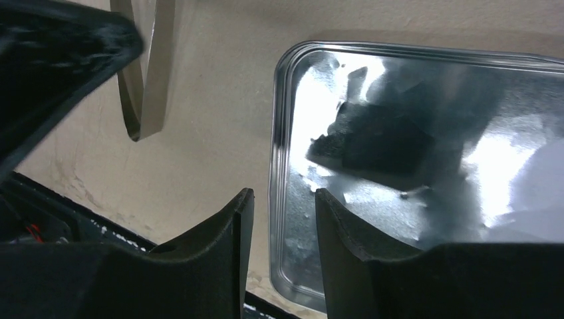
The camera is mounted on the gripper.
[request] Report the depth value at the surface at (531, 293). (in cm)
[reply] about 3.1 cm
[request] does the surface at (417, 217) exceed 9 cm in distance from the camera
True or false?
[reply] true
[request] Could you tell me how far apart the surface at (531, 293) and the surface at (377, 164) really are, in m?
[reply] about 0.132 m
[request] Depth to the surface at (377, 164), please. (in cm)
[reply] about 15.9 cm
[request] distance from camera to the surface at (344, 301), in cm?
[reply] about 7.6 cm
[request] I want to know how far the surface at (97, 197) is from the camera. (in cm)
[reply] about 29.2 cm
